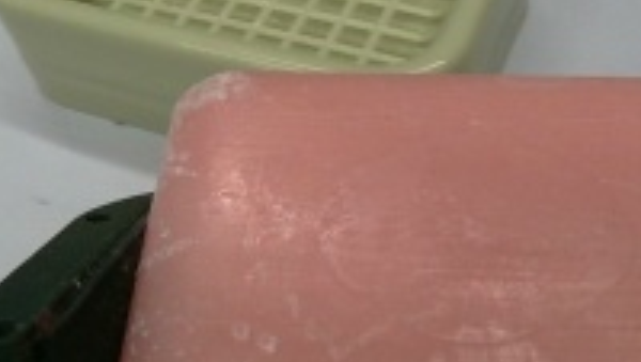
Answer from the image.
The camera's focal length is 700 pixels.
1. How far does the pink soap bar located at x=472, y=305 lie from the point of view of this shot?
6.8cm
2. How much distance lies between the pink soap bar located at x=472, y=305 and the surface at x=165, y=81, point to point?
11.2cm
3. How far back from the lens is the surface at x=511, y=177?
7.6cm
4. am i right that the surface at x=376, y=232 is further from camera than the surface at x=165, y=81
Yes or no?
no
